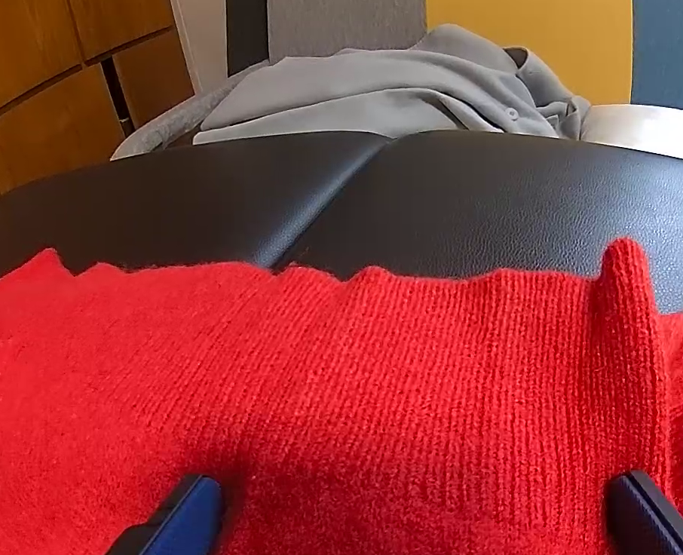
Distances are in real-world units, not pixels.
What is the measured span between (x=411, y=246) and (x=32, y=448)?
0.660ft

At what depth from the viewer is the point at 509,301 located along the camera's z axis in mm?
143

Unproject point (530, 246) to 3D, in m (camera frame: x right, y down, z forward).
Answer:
(0.095, -0.017, 0.223)

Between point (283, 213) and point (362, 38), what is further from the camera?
point (362, 38)

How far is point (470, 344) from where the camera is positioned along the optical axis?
0.133 metres

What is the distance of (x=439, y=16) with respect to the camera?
2.475 feet

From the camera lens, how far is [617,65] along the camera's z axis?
639 millimetres

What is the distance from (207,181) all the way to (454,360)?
0.331 m

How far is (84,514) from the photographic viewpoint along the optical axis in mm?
111

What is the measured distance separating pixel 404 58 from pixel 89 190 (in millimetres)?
507

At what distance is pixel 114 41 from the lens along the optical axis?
43.32 inches

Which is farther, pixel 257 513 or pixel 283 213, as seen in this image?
pixel 283 213

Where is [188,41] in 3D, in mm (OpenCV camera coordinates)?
(-523, -783, 1338)

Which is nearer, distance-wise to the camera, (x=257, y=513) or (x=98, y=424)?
(x=257, y=513)

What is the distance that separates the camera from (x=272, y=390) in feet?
0.427

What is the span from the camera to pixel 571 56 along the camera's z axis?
2.203 ft

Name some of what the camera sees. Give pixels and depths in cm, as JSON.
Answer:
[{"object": "black padded bench", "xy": [490, 195], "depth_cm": 27.3}]

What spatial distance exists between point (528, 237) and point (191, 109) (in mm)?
740
